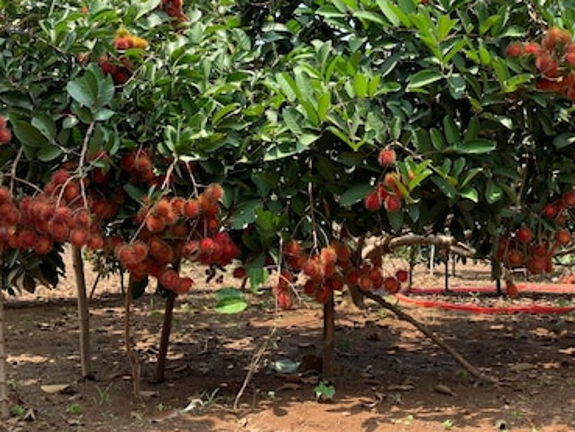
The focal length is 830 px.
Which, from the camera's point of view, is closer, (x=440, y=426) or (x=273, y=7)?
(x=440, y=426)

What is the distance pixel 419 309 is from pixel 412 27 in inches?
162

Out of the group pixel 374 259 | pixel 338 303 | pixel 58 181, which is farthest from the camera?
pixel 338 303

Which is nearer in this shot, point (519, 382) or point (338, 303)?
point (519, 382)

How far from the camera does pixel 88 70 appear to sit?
3196 millimetres

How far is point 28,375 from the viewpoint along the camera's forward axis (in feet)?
15.0

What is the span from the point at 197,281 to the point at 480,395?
619cm

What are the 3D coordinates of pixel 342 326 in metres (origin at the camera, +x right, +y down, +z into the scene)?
(0.39, 0.78, 5.87)

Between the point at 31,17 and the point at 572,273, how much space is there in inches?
324

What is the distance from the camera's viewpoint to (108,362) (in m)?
4.91

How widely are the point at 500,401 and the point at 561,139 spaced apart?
4.01 feet

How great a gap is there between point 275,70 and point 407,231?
3.46 feet

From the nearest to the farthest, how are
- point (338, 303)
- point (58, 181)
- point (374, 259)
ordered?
point (58, 181) < point (374, 259) < point (338, 303)

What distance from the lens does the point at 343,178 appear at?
3429mm

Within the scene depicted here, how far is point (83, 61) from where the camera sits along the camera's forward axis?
3360mm

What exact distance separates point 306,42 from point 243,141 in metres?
1.00

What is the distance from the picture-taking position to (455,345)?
5.16 meters

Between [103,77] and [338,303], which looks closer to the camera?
[103,77]

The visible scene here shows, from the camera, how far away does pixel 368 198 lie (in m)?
3.16

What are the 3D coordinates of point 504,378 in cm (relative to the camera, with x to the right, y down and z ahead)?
(111, 83, 422)

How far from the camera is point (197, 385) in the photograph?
421 centimetres

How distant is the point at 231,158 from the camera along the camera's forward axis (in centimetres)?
349

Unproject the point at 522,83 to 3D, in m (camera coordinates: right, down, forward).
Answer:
(0.92, -0.52, 3.18)
